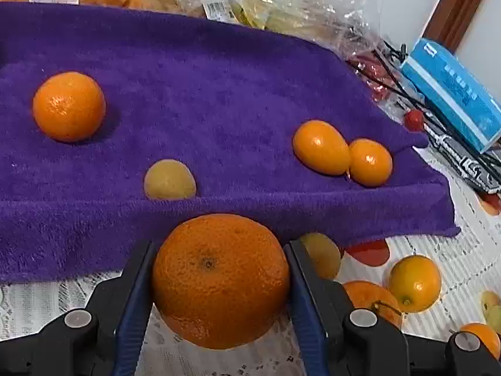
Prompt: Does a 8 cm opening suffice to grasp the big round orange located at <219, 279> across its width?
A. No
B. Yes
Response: B

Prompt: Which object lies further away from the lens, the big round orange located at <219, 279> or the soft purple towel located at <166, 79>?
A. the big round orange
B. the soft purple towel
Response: B

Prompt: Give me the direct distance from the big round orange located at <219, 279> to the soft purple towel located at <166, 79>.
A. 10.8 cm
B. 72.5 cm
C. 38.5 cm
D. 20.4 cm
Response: D

